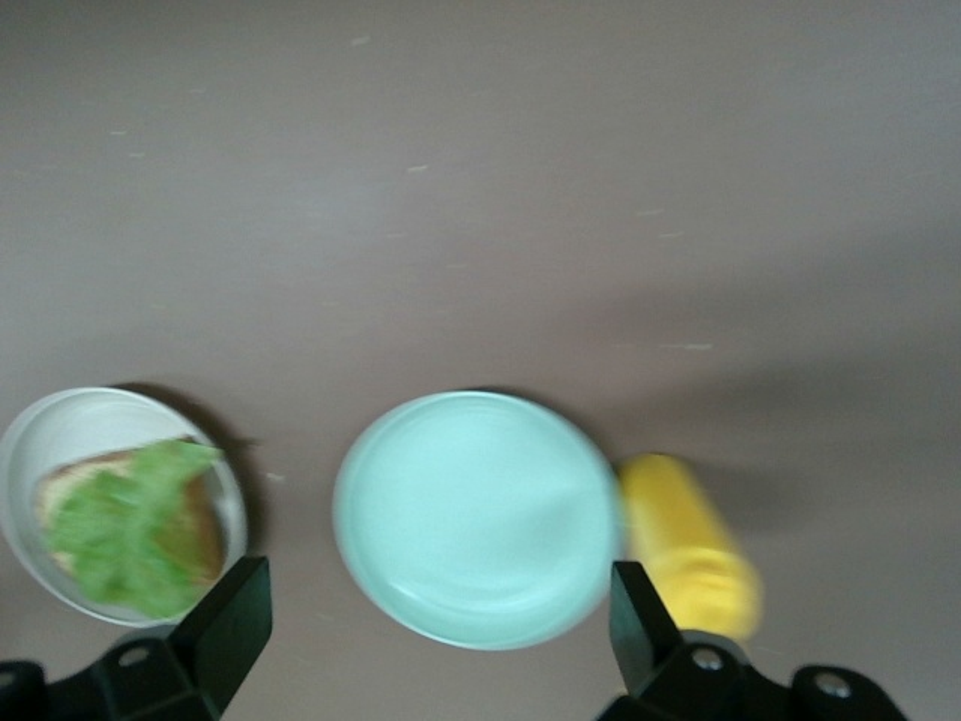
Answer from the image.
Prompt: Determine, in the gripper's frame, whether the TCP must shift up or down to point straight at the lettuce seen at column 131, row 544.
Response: Down.

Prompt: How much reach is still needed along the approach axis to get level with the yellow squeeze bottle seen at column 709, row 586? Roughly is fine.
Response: About 10 cm.

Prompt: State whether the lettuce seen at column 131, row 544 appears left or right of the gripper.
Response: Left.

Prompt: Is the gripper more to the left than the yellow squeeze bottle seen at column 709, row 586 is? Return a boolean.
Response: True

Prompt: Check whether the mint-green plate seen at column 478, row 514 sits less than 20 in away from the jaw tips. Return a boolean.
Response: True

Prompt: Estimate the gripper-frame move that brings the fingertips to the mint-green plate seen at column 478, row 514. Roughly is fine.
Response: Right 1 cm, down 8 cm and forward 26 cm.

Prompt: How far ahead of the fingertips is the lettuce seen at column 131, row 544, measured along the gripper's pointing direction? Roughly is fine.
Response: About 27 cm.

